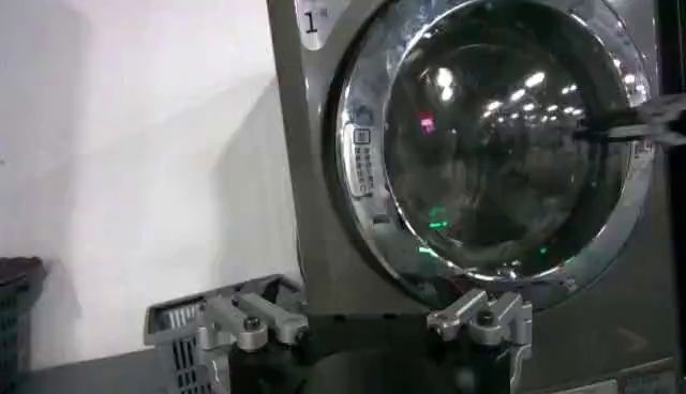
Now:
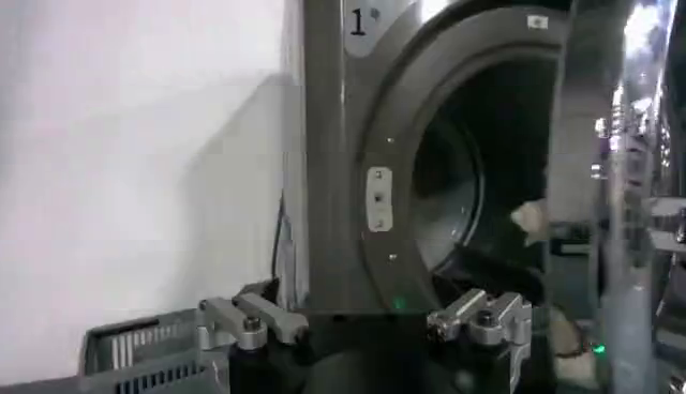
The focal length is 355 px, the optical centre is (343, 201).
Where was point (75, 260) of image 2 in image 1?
[134, 254]
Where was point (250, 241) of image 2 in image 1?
[275, 225]
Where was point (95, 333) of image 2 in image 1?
[155, 308]
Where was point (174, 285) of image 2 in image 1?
[215, 268]
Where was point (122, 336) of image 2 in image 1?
[177, 310]
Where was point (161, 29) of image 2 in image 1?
[179, 48]
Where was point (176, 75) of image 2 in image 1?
[196, 86]
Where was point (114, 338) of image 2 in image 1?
[170, 312]
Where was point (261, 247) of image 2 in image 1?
[285, 229]
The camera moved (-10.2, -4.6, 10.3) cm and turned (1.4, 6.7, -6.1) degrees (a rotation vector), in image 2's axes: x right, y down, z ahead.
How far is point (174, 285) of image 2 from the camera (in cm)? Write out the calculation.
Same point in image 1: (215, 268)
Lens distortion: small
Without the rotation = (215, 268) rotated by (-1.4, -6.7, 6.1) degrees = (158, 264)
Disparity in y = 264 - 285 = -21 px
Pixels from centre = 264 - 201 = 63 px
Depth = (focal length * move down - pixels from centre * move ahead) / disparity = (355 * (-4.6) - 63 * 10.3) / (-21) = (-1633 - 648.9) / (-21) = -2281.9 / (-21) = 108.7 cm
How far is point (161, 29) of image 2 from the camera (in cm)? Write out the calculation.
Same point in image 1: (179, 48)
Lens distortion: small
Without the rotation = (179, 48) rotated by (-1.4, -6.7, 6.1) degrees = (146, 30)
Disparity in x = 146 - 161 = -15 px
Pixels from centre = 146 - 343 = -197 px
Depth = (focal length * move right - pixels from centre * move ahead) / disparity = (355 * (-10.2) - (-197) * 10.3) / (-15) = (-3621 - (-2029.1)) / (-15) = -1591.9 / (-15) = 106.1 cm
